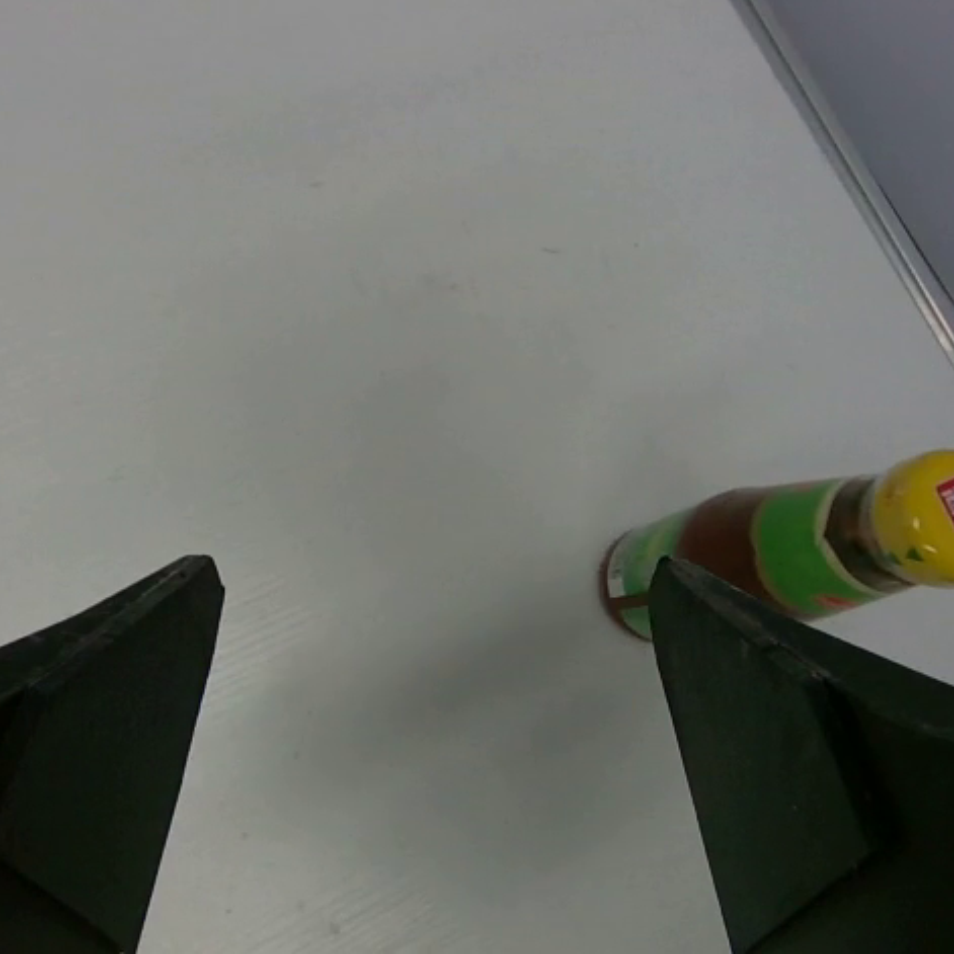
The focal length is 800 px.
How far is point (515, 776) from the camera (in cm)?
33.7
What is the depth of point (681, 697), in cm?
12.9
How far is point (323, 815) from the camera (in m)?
0.322
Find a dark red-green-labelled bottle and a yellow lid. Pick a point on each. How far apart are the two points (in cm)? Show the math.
Dark red-green-labelled bottle: at (827, 547), depth ≈ 21.4 cm
Yellow lid: at (944, 509), depth ≈ 18.6 cm
Difference in the image plane ≈ 1.8 cm
Depth difference = 21.4 - 18.6 = 2.8 cm
Straight-line distance = √(difference in the image plane² + depth difference²) = √(1.8² + 2.8²) = 3.3 cm
